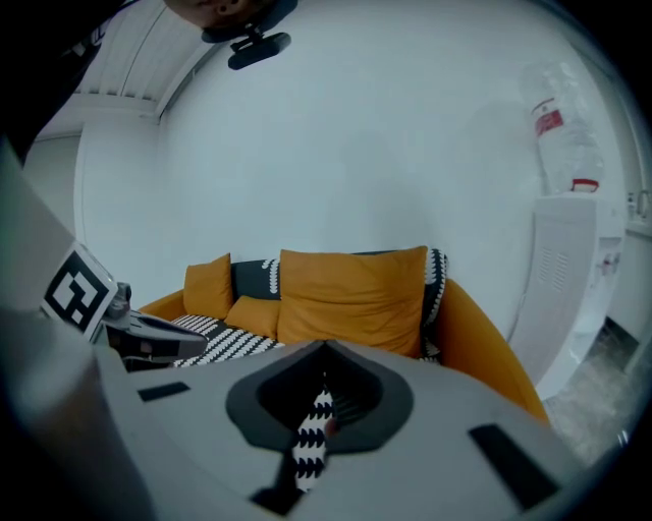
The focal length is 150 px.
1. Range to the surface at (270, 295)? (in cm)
Close to 73 cm.
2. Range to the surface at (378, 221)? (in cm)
Close to 56 cm.
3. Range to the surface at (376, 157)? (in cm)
Close to 49 cm.
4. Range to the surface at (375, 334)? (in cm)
Close to 40 cm.
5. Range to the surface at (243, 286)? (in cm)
Close to 82 cm.
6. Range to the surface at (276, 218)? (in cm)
Close to 72 cm.
